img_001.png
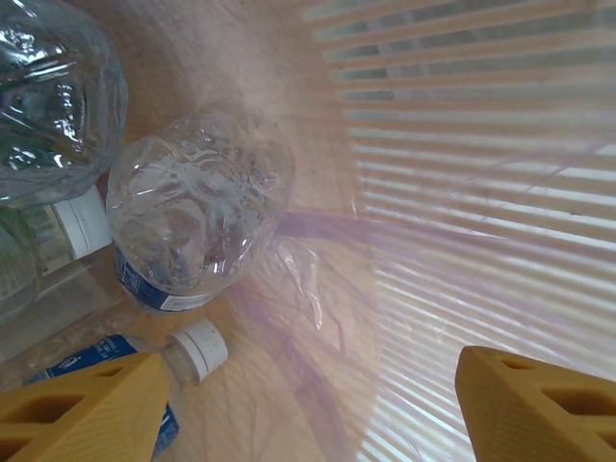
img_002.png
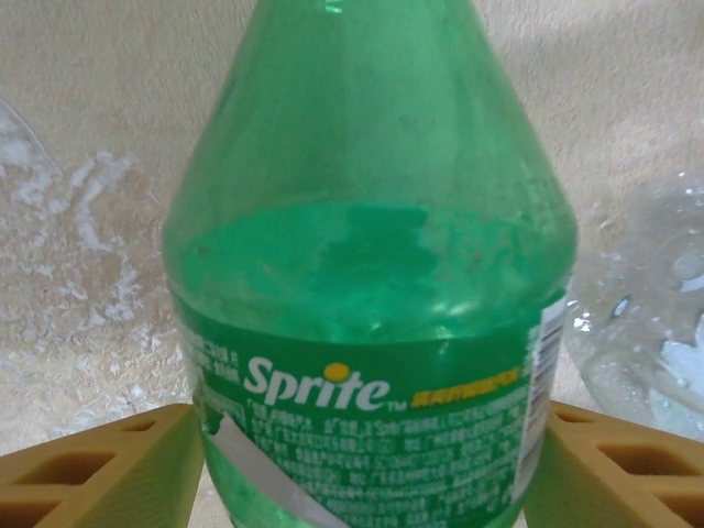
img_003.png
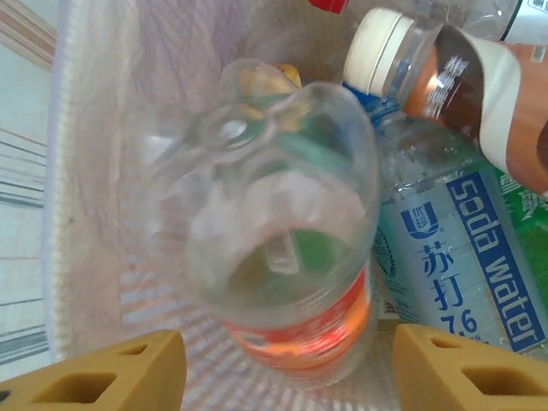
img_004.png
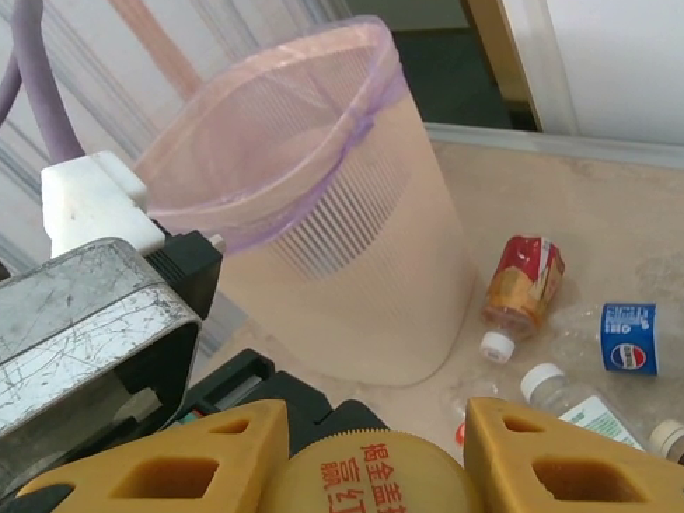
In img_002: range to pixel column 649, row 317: 11 cm.
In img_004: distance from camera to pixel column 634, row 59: 64 cm.
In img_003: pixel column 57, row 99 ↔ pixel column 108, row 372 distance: 7 cm.
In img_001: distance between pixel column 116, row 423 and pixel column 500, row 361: 8 cm.
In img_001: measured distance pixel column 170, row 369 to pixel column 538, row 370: 17 cm.
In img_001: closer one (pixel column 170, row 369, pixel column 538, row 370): Pixel column 538, row 370.
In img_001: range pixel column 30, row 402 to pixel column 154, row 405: 3 cm.
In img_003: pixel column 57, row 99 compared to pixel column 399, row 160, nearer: Pixel column 57, row 99.
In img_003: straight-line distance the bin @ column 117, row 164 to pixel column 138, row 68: 3 cm.
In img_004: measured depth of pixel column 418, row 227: 50 cm.
